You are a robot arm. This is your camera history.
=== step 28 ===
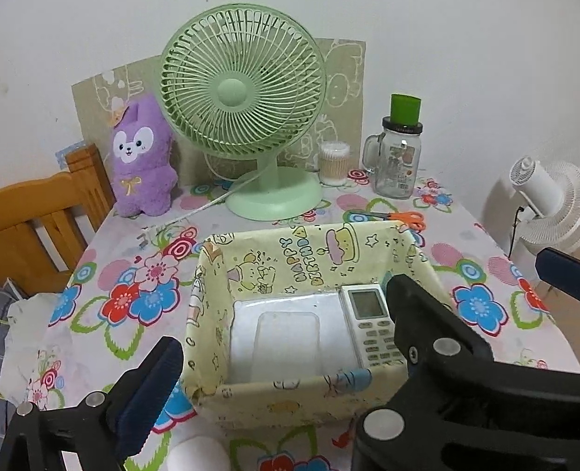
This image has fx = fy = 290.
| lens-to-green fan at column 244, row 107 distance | 30.9 cm |
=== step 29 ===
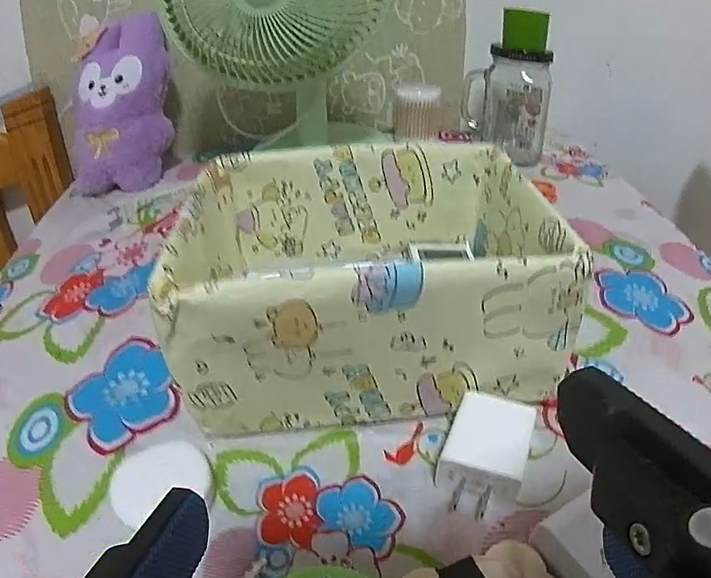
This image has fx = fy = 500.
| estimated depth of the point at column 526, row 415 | 22.3 cm |
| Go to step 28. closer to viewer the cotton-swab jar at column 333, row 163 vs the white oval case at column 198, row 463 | the white oval case |
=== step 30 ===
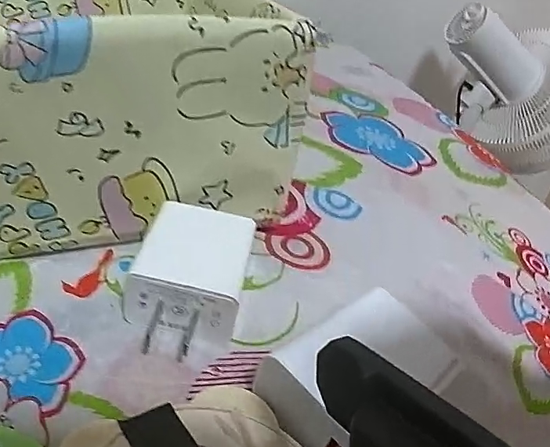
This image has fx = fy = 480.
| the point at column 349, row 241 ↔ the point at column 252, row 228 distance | 6.5 cm |
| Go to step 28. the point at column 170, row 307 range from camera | 31.5 cm |
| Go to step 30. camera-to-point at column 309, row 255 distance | 21.6 cm |
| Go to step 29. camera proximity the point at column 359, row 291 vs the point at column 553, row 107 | the point at column 359, row 291 |
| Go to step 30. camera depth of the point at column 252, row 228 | 18.4 cm |
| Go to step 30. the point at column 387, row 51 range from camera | 79.3 cm |
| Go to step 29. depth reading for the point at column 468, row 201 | 33.6 cm |
